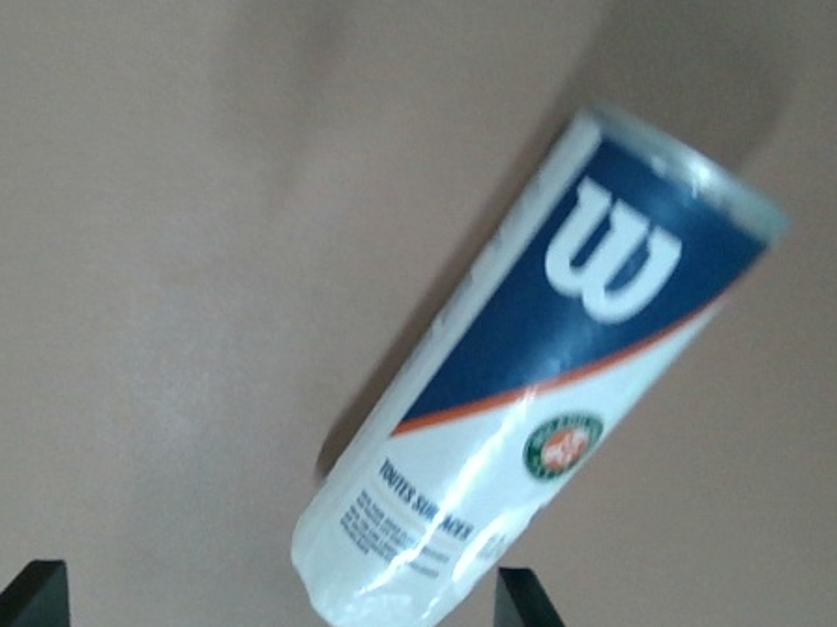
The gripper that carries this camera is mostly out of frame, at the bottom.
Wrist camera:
> Tell me the sideways offset of the can seen at (628, 234) relative to the end effector. (in millimeters) Answer in JSON. Use signs: + is left.
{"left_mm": -98}
> How much farther forward along the tool axis is the can seen at (628, 234) than the fingertips, in millimeters? Answer in JSON.
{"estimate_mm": 55}
> Determine the vertical component, in the gripper camera image, of the can seen at (628, 234)'s offset from the gripper's pointing line. (in millimeters) Answer in JSON. Count down as positive.
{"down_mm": -87}
